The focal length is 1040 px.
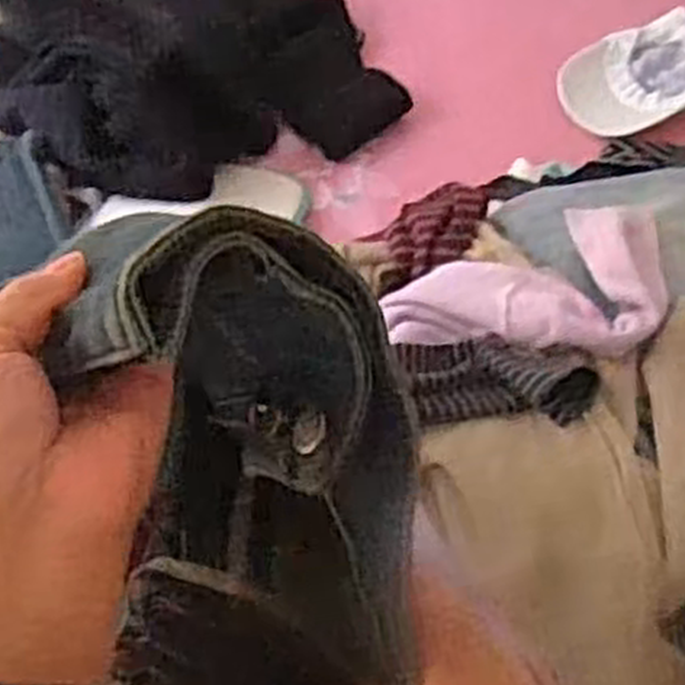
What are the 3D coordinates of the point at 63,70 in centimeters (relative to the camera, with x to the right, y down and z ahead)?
(-29.6, -28.8, 110.1)

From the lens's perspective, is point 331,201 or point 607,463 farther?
point 331,201

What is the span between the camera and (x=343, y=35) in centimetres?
126.6

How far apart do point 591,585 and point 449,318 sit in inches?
9.39

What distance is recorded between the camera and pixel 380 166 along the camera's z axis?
123.6cm

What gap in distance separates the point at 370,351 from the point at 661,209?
0.707 metres

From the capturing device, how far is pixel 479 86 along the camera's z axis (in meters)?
1.327

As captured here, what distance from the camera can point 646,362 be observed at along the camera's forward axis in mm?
857

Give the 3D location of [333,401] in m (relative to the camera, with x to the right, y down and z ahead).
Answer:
(-0.003, 0.021, 0.372)

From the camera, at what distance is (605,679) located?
0.759 metres

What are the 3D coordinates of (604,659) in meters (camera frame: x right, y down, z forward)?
(0.190, 0.230, 0.761)

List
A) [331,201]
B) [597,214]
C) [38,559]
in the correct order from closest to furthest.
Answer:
[38,559]
[597,214]
[331,201]

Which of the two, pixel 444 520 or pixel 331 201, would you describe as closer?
pixel 444 520

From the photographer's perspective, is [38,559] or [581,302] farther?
[581,302]

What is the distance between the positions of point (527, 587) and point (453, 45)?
0.828 m

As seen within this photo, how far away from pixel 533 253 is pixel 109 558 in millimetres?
713

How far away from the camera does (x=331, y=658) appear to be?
0.478 metres

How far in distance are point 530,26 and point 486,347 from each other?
70.1cm

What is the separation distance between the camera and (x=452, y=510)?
0.787m

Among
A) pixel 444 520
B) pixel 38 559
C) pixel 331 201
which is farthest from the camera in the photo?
pixel 331 201

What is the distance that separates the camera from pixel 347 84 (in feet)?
4.130

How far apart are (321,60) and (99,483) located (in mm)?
1026

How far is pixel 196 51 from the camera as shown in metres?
1.143
